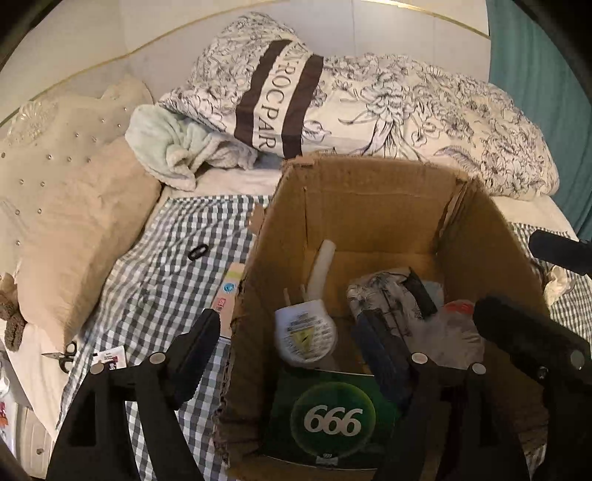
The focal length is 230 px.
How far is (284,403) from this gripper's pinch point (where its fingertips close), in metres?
0.07

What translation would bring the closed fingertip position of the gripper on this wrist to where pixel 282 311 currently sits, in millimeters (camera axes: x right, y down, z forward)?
(-3, 3, 18)

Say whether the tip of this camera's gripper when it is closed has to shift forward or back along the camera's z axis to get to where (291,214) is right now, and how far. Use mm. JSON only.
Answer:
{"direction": "forward", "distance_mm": 89}

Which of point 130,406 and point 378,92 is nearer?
point 130,406

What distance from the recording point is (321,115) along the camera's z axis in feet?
1.13

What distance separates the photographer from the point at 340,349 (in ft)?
0.75

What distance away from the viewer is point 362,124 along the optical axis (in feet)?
1.11

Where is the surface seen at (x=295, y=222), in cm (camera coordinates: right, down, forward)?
(0.8, -3.2, 23.6)

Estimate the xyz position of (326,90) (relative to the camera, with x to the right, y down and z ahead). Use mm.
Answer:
(71, -299, 335)

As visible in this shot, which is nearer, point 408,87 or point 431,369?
point 431,369

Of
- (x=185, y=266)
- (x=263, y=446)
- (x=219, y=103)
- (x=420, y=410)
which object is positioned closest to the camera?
(x=420, y=410)

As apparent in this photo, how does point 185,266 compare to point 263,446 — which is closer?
point 263,446

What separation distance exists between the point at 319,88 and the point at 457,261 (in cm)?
36.4

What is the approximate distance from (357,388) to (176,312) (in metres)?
0.25

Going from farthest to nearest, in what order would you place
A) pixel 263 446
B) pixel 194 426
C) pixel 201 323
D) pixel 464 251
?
pixel 464 251, pixel 194 426, pixel 263 446, pixel 201 323

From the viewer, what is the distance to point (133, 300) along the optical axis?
28.3cm

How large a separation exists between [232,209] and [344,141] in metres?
0.23

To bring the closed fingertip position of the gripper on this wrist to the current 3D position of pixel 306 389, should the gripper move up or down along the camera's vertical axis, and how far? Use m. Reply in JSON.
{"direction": "down", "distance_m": 0.061}

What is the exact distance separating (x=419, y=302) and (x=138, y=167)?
58.2 centimetres

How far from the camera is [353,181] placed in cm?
23.2

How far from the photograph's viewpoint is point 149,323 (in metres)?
0.27

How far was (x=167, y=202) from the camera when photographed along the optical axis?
44.7cm

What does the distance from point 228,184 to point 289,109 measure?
0.718 ft

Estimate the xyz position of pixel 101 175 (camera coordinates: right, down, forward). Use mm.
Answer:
(-432, -181, 375)

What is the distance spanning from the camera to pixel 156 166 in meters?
0.43

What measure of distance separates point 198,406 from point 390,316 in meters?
0.23

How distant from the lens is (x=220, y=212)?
0.40m
